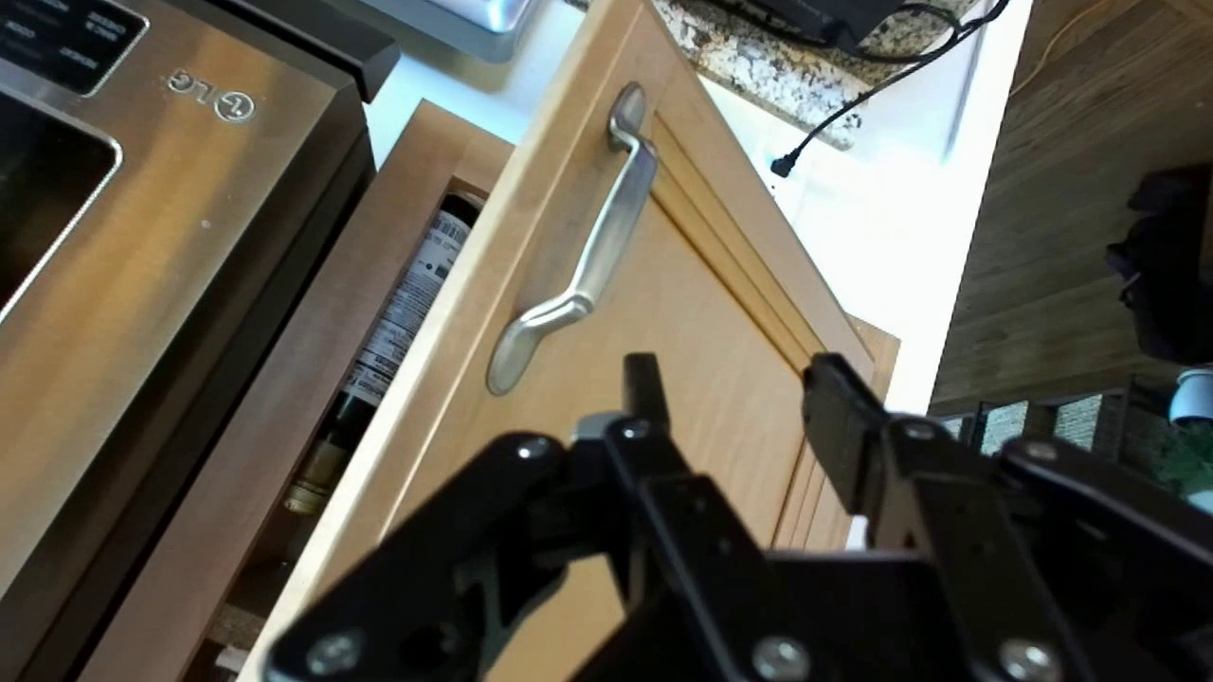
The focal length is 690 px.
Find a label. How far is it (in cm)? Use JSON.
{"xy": [414, 295], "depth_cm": 46.8}
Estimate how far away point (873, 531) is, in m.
0.132
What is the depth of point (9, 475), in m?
0.275
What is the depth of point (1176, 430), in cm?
305.4
